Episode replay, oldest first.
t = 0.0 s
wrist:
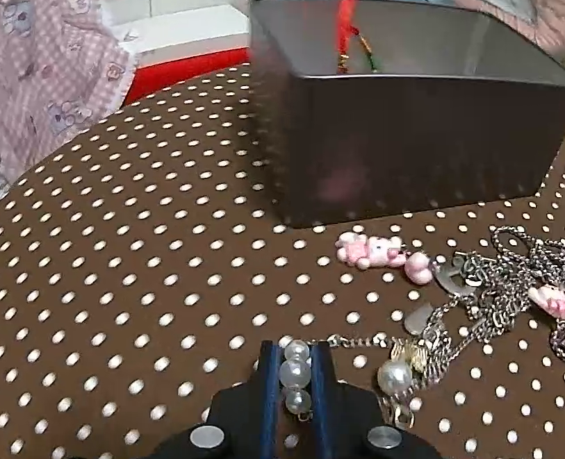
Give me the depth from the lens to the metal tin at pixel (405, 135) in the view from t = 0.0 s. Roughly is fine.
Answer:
around 0.15 meters
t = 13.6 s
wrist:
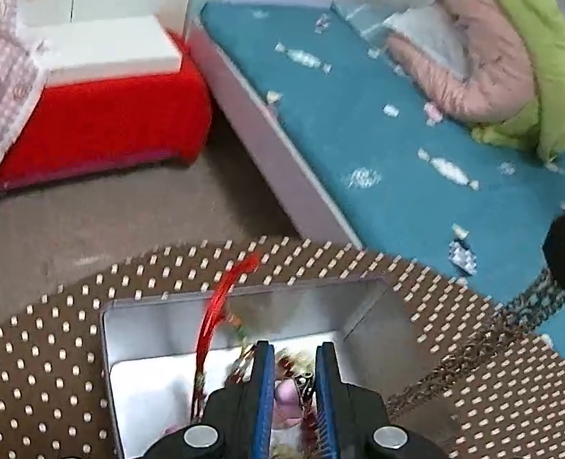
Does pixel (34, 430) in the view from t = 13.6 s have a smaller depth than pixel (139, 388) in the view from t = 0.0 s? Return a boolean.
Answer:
false
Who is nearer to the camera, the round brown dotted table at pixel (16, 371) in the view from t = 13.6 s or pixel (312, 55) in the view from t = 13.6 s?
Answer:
the round brown dotted table at pixel (16, 371) in the view from t = 13.6 s
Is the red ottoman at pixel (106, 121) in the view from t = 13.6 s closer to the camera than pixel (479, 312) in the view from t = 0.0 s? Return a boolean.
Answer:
false
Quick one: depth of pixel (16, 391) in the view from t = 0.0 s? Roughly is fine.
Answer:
around 0.12 meters
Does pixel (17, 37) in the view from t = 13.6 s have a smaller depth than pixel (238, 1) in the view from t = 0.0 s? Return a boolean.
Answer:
true
